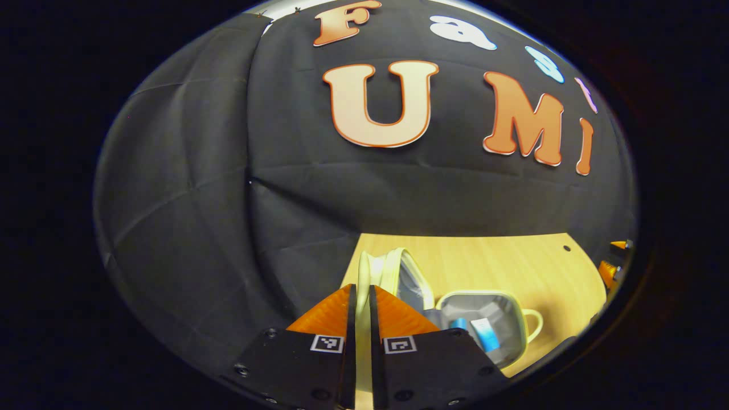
[request] What's the camera's distance to point [423, 75]? No need to be exact.
[reply] 14 in
[request] What is the depth value of point [355, 86]? No need to be exact.
[reply] 16 in
[request] Point [382, 200] is how far from point [423, 75]? No need to be exact.
[reply] 19 in
[request] Quick one: depth of point [292, 111]? No need to be exact.
[reply] 19 in
[request] So which is further, point [322, 188] or point [371, 234]?
[reply] point [371, 234]
[request] how far away is point [274, 244] from the camera in this shot
No need to be exact.
[reply] 26 in
[request] Tell me the distance from the viewpoint to point [382, 200]. No need to be exact.
[reply] 24 in
